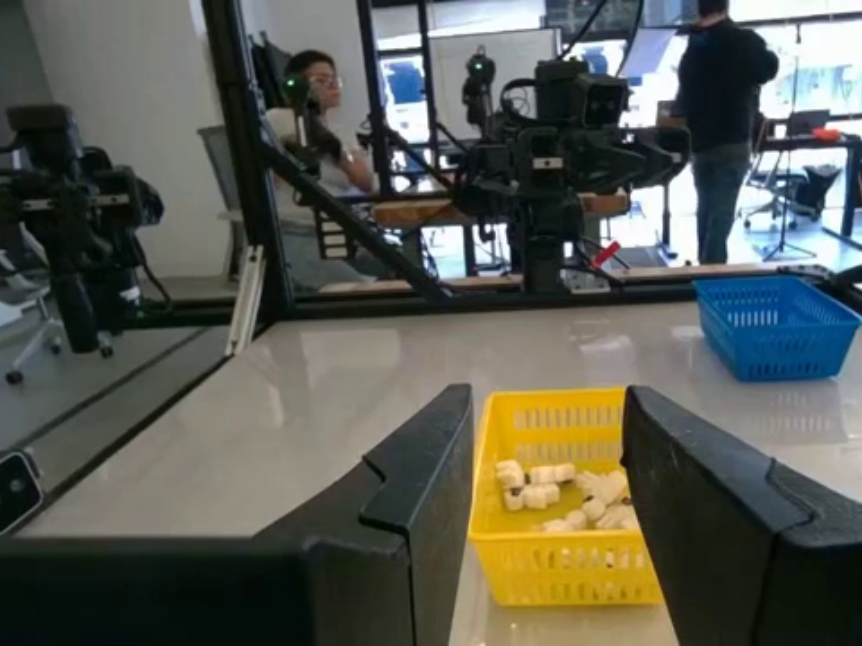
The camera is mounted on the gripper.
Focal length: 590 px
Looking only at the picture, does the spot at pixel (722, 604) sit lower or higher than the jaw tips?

In the picture, the spot at pixel (722, 604) appears lower than the jaw tips.

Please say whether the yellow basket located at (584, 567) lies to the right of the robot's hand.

yes

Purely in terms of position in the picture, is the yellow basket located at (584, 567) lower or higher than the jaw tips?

In the picture, the yellow basket located at (584, 567) appears lower than the jaw tips.

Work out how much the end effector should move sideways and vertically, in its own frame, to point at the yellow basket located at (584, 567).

It's 1.2in right and 6.6in down in the gripper's frame.

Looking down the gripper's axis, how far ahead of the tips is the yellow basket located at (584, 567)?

About 5.5in, forward only.

